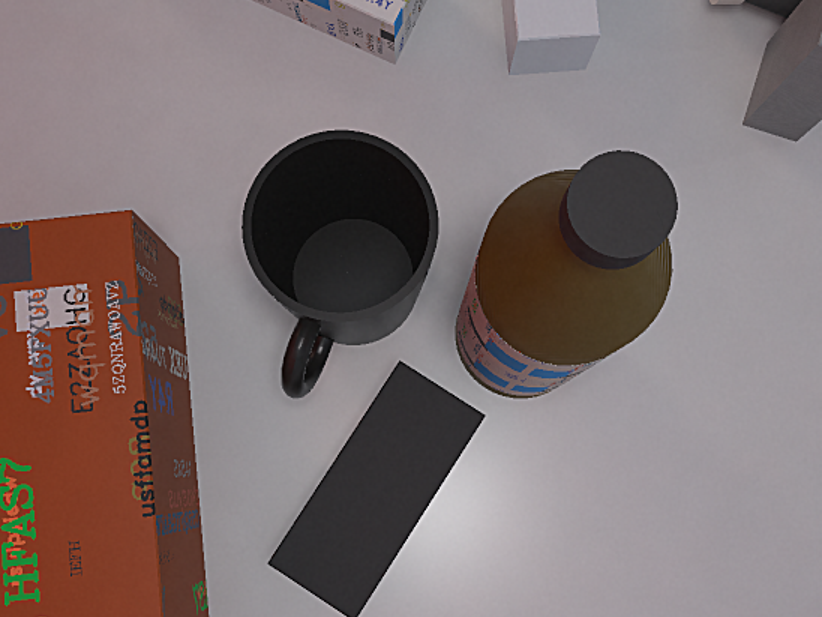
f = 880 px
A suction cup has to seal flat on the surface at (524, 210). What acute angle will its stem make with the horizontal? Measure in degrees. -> 25°
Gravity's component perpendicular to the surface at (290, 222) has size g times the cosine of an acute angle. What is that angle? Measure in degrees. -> 86°
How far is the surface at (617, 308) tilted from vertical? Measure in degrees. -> 25°
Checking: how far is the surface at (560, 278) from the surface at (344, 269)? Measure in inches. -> 7.6 inches
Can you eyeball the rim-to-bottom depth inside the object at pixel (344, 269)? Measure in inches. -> 3.6 inches
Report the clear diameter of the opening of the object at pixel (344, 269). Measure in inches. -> 2.8 inches
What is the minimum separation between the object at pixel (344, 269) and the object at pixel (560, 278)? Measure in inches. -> 0.6 inches
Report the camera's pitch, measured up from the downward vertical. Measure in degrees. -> 11°
